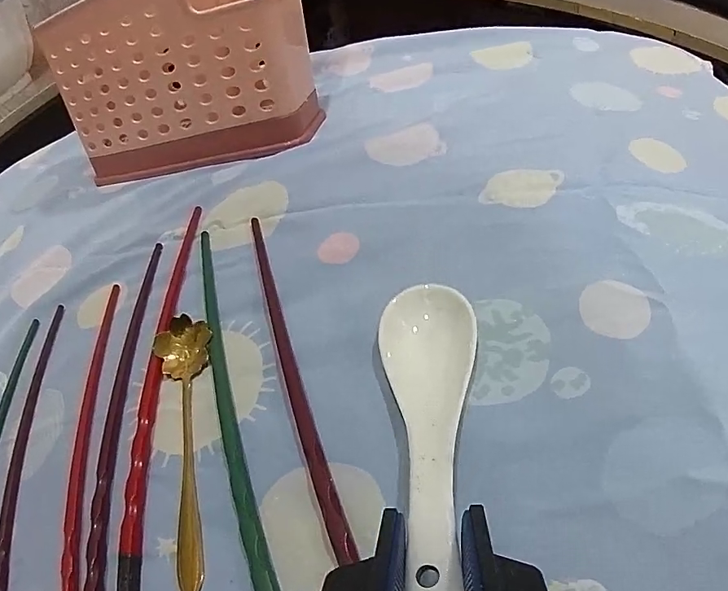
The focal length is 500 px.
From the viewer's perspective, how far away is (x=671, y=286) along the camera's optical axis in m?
0.187

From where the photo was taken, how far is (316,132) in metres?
0.326

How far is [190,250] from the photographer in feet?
0.881

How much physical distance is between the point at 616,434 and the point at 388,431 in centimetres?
8.0

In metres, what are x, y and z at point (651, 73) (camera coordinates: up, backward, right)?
(0.186, -0.321, 0.210)

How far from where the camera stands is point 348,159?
29.2cm

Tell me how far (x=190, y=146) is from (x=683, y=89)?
352mm

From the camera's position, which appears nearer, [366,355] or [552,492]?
[552,492]

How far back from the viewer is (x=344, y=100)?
0.354 m

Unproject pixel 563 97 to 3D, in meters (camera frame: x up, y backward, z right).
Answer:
(0.140, -0.306, 0.127)

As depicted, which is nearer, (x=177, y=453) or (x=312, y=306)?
(x=177, y=453)

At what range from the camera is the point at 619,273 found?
19.7 cm

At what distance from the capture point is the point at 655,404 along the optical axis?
0.153 meters

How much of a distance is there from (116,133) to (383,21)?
64.6 centimetres

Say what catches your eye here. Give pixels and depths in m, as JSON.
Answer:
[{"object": "gold flower spoon", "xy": [184, 441], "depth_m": 0.187}, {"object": "pink perforated utensil holder", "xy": [180, 58], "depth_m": 0.281}, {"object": "plain white ceramic spoon", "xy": [427, 360], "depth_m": 0.183}]

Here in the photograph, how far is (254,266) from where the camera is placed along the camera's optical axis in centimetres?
24.6

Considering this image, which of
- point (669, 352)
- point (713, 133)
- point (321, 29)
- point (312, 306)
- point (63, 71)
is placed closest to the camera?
point (669, 352)

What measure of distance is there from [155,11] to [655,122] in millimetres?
316
